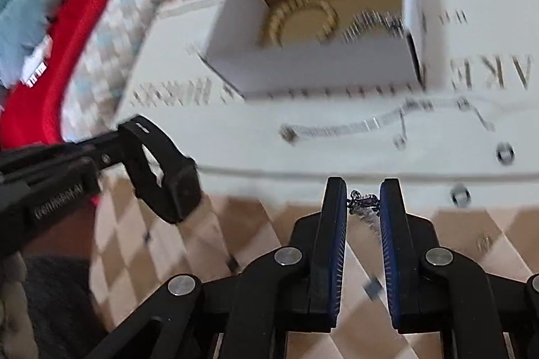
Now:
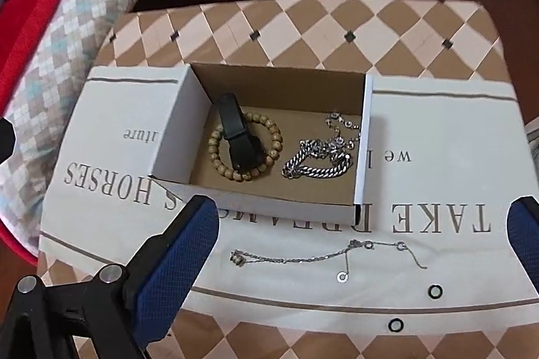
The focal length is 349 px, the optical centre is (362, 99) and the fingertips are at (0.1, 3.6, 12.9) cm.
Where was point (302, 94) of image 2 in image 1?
out of view
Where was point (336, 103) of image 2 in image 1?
out of view
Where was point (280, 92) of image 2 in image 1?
out of view
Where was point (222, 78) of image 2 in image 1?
out of view
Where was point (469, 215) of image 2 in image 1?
[537, 68]
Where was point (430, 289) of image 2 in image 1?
[499, 151]
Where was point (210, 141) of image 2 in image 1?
[268, 37]
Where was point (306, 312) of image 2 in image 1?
[360, 187]
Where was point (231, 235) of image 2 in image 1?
[283, 114]
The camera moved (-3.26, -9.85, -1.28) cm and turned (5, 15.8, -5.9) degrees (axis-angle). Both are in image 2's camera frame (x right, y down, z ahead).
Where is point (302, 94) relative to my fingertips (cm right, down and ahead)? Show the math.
Same point in image 1: out of view, so can't triangulate
Depth ~ 33.5 cm
Right of the camera = (x - centre x) * depth / focal length = (302 - 362) * 33.5 / 349 = -5.8 cm
Down from the camera = (y - centre y) * depth / focal length = (94 - 99) * 33.5 / 349 = -0.5 cm
Offset = (right, down, depth) - fingertips = (-5.8, -0.5, 33.5) - (0.1, 3.6, 12.9) = (-5.9, -4.1, 20.6) cm
If I closed now, would that point be between the fingertips? no
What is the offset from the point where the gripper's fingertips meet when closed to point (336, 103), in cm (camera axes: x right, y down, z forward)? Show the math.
Same point in image 1: out of view, so can't triangulate
Depth ~ 34.5 cm
Right of the camera = (x - centre x) * depth / focal length = (336 - 362) * 34.5 / 349 = -2.6 cm
Down from the camera = (y - centre y) * depth / focal length = (103 - 99) * 34.5 / 349 = 0.4 cm
Offset = (right, down, depth) - fingertips = (-2.6, 0.4, 34.5) - (0.1, 3.6, 12.9) = (-2.7, -3.2, 21.6) cm
If I closed now, would that point be between the fingertips? no
